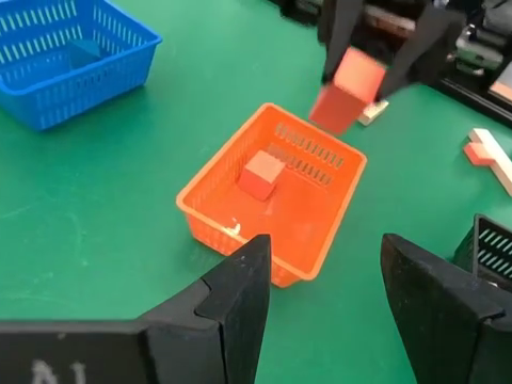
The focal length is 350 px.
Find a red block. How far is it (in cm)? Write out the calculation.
Pixel: (479, 156)
Opposite edges: (468, 143), (487, 166)
Size in the image = sqrt((487 - 468)^2 + (166 - 143)^2) = 30 px
Actual size ≈ 4.1 cm
Distance = focal length * actual size / size in the image = 350 * 4.1 / 30 = 47.8 cm
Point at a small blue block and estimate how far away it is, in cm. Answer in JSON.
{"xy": [83, 48], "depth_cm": 35.5}
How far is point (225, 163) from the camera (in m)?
0.290
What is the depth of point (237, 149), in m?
0.302
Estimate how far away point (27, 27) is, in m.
0.330
